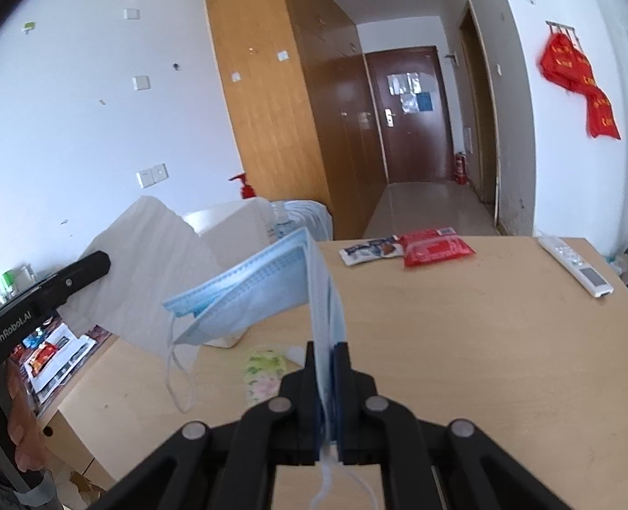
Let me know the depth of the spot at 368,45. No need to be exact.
3.1 meters

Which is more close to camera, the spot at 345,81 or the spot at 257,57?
the spot at 257,57

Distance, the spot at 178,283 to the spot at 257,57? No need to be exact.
1.8 meters

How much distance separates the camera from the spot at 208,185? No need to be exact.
1.6 meters

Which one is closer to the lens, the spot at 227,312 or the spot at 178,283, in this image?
the spot at 227,312

